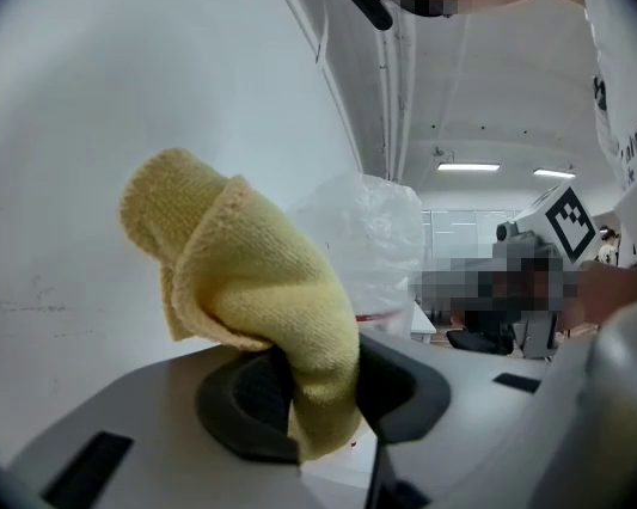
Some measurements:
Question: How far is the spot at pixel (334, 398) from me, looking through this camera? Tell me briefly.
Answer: 8.2cm.

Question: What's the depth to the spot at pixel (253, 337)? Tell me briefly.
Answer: The depth is 7.4cm.

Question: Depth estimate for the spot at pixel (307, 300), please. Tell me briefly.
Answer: 7.3cm, roughly.

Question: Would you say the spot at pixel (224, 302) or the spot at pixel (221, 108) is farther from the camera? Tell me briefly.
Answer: It would be the spot at pixel (221, 108).

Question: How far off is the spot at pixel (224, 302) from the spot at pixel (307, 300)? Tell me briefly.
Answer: Roughly 3.4cm in a straight line.

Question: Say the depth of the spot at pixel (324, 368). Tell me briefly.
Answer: 7.6cm, roughly.

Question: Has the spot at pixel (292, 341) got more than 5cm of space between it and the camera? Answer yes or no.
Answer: Yes.

